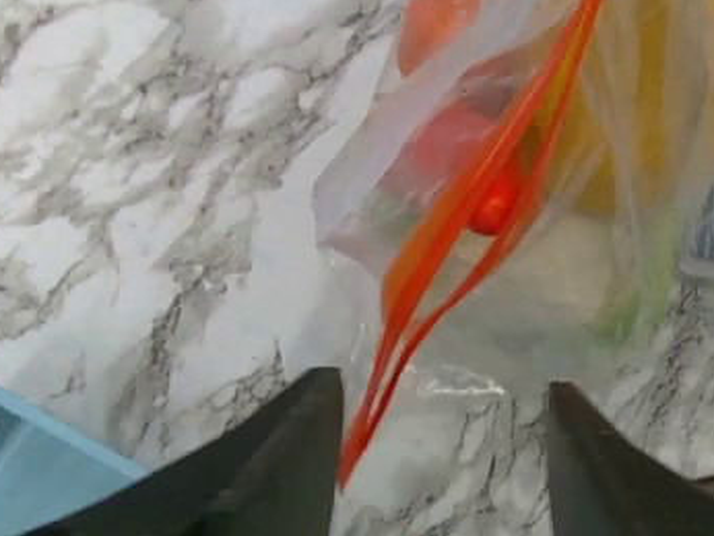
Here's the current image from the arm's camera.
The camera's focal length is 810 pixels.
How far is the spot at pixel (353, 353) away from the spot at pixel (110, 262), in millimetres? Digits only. 128
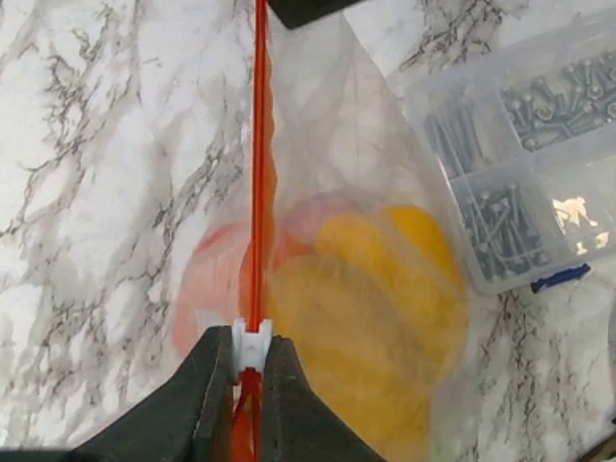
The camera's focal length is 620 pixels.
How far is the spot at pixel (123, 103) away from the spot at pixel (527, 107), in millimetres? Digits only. 281
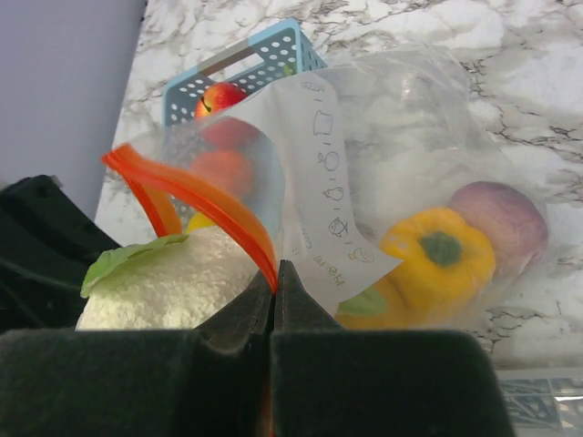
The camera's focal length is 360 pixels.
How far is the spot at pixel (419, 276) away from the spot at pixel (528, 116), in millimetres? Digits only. 180
